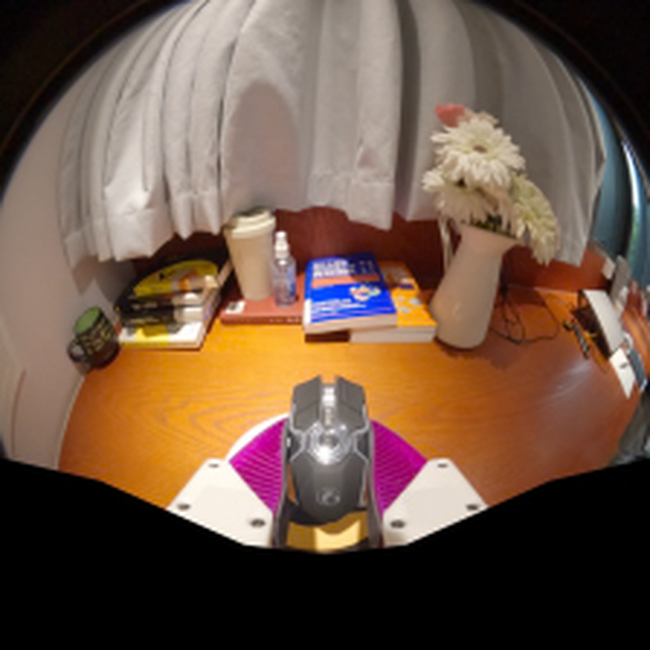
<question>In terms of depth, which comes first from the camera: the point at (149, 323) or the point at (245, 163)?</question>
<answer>the point at (245, 163)</answer>
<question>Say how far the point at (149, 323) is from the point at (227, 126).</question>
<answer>approximately 38.4 centimeters</answer>
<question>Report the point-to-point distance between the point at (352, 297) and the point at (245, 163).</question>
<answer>approximately 28.4 centimeters</answer>
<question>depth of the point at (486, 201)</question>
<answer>approximately 24.7 centimeters</answer>
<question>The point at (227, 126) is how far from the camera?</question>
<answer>approximately 24.0 centimeters</answer>
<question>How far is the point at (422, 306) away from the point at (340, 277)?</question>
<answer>approximately 16.5 centimeters</answer>
